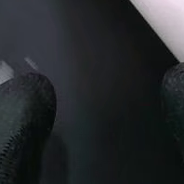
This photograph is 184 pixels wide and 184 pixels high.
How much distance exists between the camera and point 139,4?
10.8 centimetres

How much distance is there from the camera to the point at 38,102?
8.2 centimetres

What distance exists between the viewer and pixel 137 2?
109mm

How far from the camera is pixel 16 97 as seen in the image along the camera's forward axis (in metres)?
0.079

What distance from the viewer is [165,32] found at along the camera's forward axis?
0.345 ft

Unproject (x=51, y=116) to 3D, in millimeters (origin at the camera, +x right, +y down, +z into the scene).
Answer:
(-9, 6, 91)

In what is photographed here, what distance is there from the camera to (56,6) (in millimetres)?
140

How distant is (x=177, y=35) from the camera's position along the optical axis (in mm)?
101

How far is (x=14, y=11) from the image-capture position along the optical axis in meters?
0.141

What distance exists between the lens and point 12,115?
2.89 inches
